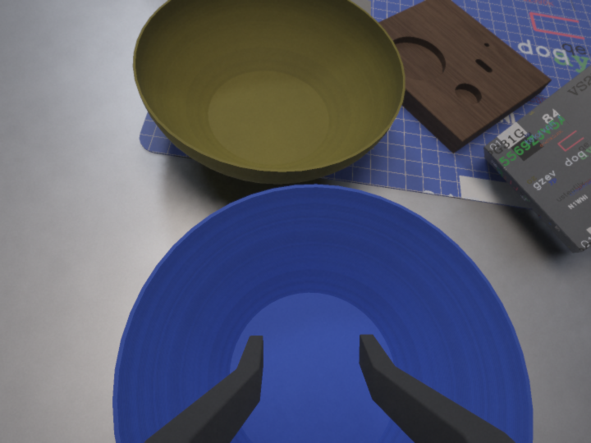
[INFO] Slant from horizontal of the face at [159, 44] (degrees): 66
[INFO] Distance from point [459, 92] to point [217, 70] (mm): 173
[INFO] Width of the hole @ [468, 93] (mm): 20
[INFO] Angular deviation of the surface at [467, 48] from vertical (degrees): 90
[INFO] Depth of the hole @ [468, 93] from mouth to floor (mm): 6
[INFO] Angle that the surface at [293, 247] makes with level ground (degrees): 49
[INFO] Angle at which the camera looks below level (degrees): 62
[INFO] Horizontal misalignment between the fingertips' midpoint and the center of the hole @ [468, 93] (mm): 225
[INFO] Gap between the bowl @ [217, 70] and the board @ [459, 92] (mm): 23
